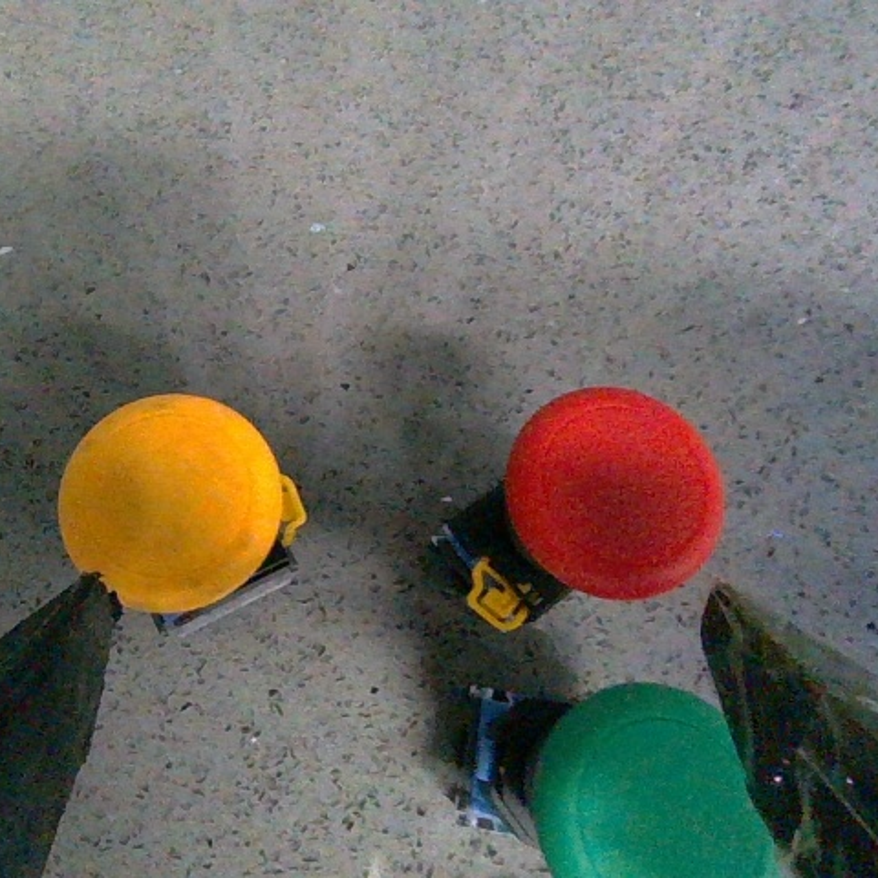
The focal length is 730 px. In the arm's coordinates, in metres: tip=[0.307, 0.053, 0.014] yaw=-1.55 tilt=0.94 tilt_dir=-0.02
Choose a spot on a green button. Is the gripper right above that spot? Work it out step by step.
Green button: at (646, 783)
Where the gripper would land: (341, 677)
Gap right in the image ≈ 0.037 m
Gap up in the image ≈ -0.023 m
Image right, in the arm's axes = (cos(yaw), sin(yaw)) = (cos(-1.55), sin(-1.55)) = (0.021, -1.000)
Image up, in the arm's axes = (-sin(yaw), cos(yaw)) = (1.000, 0.021)
Move = gap right × image right + gap up × image up = 0.037 × (0.021, -1.000) + (-0.023) × (1.000, 0.021) = (-0.022, -0.037) m
New position = tip + move = (0.307, 0.053) + (-0.022, -0.037) = (0.285, 0.016) m
Length of the move = √((-0.022)² + (-0.037)²) = 0.043 m
Lined up (within 0.02 m)? 0.043 ≥ 0.02, so no
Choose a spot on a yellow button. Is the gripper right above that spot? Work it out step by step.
Yellow button: at (171, 500)
Where the gripper would land: (341, 677)
Gap right in the image ≈ -0.035 m
Gap up in the image ≈ 0.019 m
Image right, in the arm's axes = (cos(yaw), sin(yaw)) = (cos(-1.55), sin(-1.55)) = (0.021, -1.000)
Image up, in the arm's axes = (-sin(yaw), cos(yaw)) = (1.000, 0.021)
Move = gap right × image right + gap up × image up = -0.035 × (0.021, -1.000) + 0.019 × (1.000, 0.021) = (0.018, 0.035) m
New position = tip + move = (0.307, 0.053) + (0.018, 0.035) = (0.325, 0.088) m
Length of the move = √(0.018² + 0.035²) = 0.039 m
Lined up (within 0.02 m)? 0.039 ≥ 0.02, so no
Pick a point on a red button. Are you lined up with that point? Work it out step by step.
Red button: at (613, 492)
Where the gripper would land: (341, 677)
Gap right in the image ≈ 0.039 m
Gap up in the image ≈ 0.022 m
Image right, in the arm's axes = (cos(yaw), sin(yaw)) = (cos(-1.55), sin(-1.55)) = (0.021, -1.000)
Image up, in the arm's axes = (-sin(yaw), cos(yaw)) = (1.000, 0.021)
Move = gap right × image right + gap up × image up = 0.039 × (0.021, -1.000) + 0.022 × (1.000, 0.021) = (0.023, -0.039) m
New position = tip + move = (0.307, 0.053) + (0.023, -0.039) = (0.330, 0.014) m
Length of the move = √(0.023² + (-0.039)²) = 0.045 m
Lined up (within 0.02 m)? 0.045 ≥ 0.02, so no
